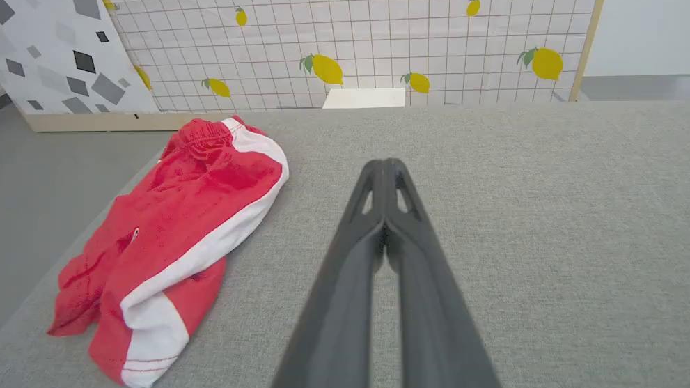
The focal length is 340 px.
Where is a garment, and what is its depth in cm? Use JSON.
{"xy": [139, 284], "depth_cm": 20.9}
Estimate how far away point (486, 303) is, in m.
0.216
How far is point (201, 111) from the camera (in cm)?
104.5
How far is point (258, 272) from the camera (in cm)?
25.0
